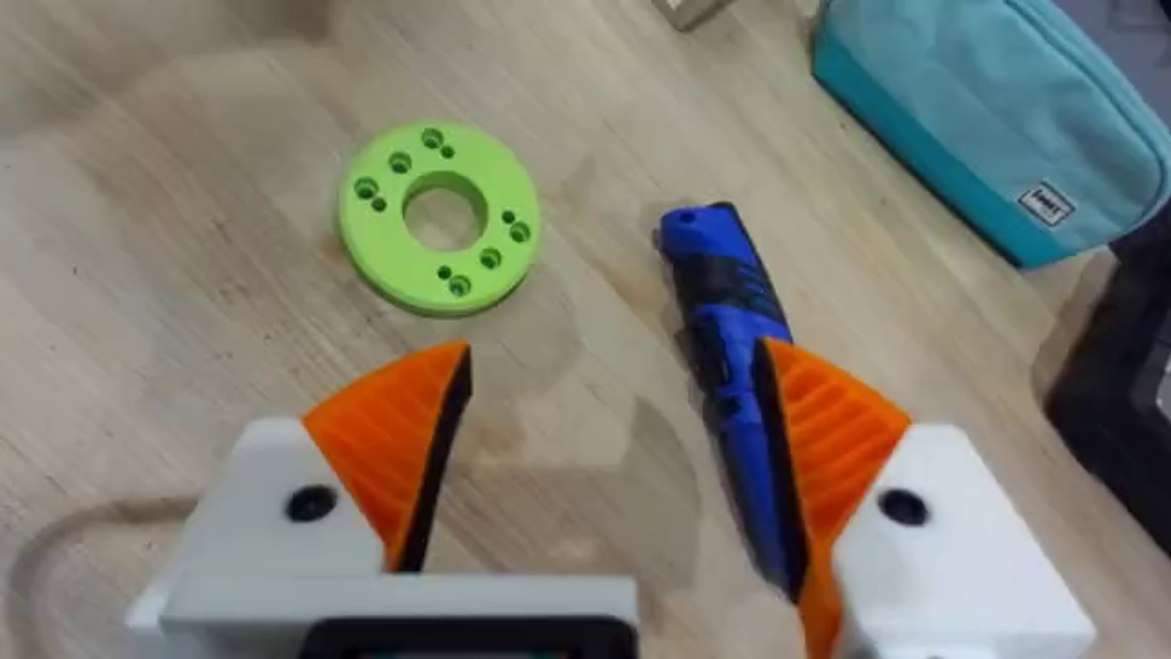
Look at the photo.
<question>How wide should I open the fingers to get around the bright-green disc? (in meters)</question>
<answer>0.086 m</answer>
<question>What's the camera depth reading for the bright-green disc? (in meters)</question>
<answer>0.299 m</answer>
